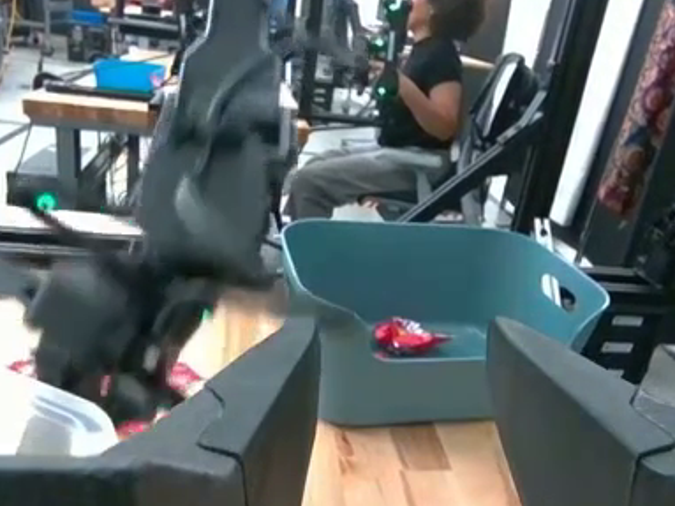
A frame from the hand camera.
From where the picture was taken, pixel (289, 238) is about 560mm away.
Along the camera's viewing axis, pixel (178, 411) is 70mm out.
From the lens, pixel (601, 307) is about 466mm away.
